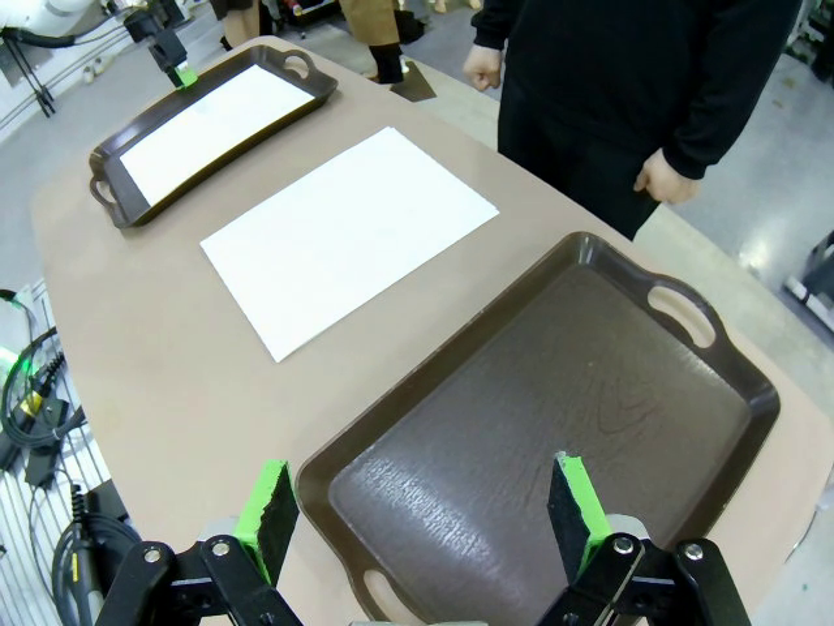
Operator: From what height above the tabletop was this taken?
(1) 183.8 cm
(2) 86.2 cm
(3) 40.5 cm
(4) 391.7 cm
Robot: 3
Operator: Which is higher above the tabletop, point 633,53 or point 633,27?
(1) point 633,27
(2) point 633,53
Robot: 1
